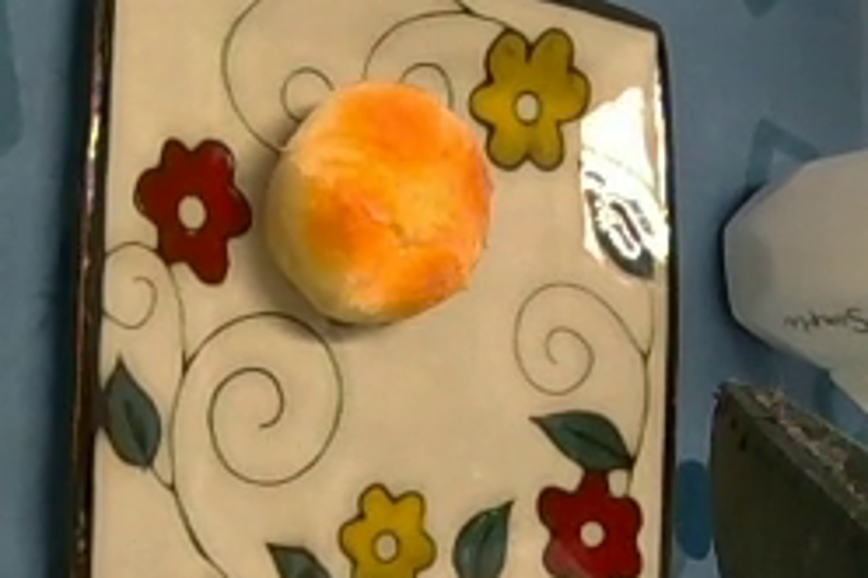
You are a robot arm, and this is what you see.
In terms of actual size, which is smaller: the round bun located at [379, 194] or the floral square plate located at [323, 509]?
the round bun
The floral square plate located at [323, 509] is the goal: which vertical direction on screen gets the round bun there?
down
